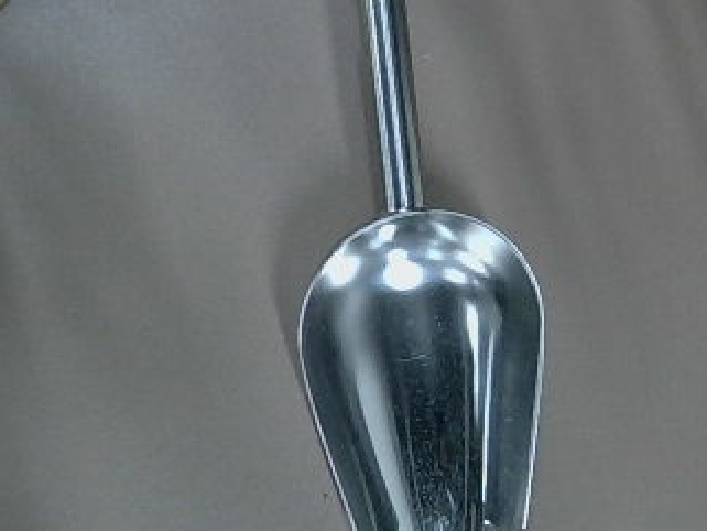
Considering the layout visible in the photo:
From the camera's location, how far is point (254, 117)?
1.410ft

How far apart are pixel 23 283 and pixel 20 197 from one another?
0.035 meters

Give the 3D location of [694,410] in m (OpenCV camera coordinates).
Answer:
(0.149, 0.064, 0.448)

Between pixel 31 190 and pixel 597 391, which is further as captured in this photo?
pixel 597 391

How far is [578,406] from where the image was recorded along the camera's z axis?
0.440 metres

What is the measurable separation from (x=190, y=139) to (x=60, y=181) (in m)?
0.056

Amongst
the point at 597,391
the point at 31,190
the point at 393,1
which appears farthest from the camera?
the point at 597,391

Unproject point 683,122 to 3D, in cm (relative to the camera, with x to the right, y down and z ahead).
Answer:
(14.4, -6.2, 45.9)

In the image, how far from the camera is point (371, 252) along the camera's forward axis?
390 mm

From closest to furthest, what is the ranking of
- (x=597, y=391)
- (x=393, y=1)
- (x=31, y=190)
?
(x=393, y=1), (x=31, y=190), (x=597, y=391)

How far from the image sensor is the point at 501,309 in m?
0.401

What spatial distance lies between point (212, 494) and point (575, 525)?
0.156 meters

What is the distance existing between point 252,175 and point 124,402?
0.108 metres

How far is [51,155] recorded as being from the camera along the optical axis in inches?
16.36

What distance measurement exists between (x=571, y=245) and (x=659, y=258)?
0.131 feet

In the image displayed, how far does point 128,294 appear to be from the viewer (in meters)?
0.415

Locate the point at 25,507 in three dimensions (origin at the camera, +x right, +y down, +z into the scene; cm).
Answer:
(-13.3, 9.8, 40.0)

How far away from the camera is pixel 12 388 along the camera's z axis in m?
0.404

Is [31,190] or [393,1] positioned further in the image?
[31,190]

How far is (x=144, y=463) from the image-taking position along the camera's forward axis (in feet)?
1.343

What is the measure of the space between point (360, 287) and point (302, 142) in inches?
2.97

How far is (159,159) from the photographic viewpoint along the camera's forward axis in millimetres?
422

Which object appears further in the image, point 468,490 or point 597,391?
point 597,391
